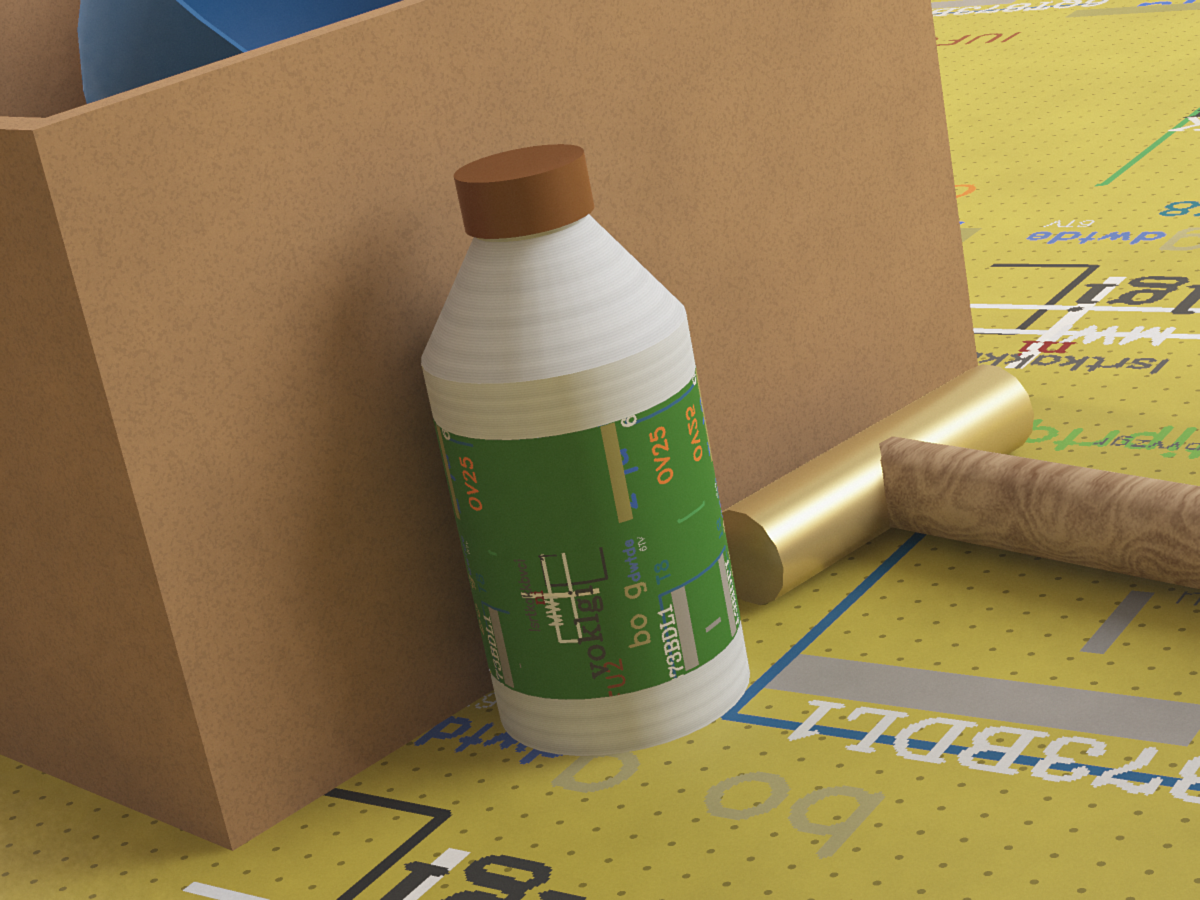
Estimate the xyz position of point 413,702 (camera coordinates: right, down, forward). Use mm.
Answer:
(-46, 62, 539)

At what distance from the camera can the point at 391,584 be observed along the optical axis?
0.530m

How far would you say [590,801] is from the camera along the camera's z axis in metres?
0.496

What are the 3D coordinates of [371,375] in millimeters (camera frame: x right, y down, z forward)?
(-54, -17, 517)

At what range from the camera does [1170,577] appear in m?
0.533

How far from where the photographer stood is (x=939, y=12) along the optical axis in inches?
50.37

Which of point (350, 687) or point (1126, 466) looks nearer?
point (350, 687)

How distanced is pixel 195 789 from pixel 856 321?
0.247 meters

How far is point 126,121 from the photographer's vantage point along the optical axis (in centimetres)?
46.2

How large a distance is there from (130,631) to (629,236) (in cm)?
16.7

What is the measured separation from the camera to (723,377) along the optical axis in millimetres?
607

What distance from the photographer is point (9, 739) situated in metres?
0.568

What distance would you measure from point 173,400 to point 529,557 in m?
0.087

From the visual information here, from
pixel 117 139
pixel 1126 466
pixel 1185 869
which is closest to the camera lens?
pixel 1185 869

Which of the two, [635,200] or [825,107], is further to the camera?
[825,107]

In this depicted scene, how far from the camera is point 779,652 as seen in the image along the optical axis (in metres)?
0.549

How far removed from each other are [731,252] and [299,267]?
0.484ft
